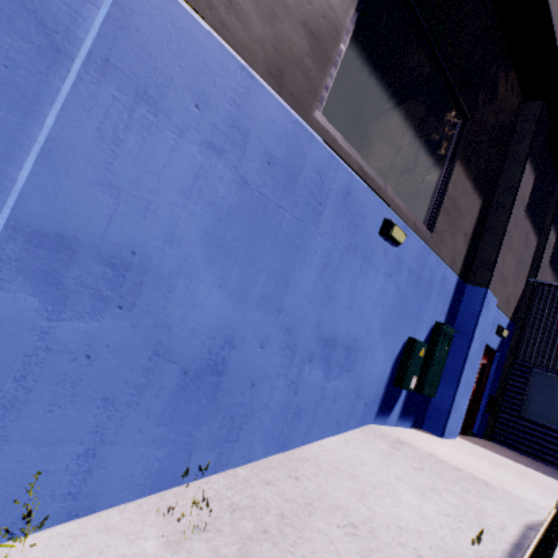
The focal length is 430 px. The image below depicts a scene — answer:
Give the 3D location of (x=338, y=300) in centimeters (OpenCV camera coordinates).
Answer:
(91, 32, 638)

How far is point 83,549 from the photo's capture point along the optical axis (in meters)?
3.85

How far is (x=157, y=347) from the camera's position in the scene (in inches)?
174

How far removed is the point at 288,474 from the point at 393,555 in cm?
166

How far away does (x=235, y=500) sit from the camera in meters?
4.84

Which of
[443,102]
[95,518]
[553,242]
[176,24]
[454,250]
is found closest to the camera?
[176,24]

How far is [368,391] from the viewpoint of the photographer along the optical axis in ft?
24.6

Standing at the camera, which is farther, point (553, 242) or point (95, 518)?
point (553, 242)

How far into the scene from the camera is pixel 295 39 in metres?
4.85

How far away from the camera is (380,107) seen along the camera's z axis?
6.39 metres

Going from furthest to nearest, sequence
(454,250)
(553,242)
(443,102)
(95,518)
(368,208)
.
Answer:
(553,242) → (454,250) → (443,102) → (368,208) → (95,518)

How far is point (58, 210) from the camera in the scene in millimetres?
3581

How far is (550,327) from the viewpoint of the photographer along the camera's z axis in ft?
39.5

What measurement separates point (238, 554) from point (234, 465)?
1.51m

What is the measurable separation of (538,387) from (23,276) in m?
13.1

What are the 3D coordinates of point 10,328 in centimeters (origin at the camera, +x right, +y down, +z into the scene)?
(-200, 37, 352)

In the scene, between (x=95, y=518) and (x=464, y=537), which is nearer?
(x=95, y=518)

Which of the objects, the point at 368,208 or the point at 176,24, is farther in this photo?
the point at 368,208

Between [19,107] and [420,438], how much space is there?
26.4ft

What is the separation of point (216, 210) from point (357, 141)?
2.71m

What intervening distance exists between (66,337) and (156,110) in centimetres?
209

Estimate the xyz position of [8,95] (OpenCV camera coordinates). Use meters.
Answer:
(-1.60, -1.11, 2.79)

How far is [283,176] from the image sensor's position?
202 inches
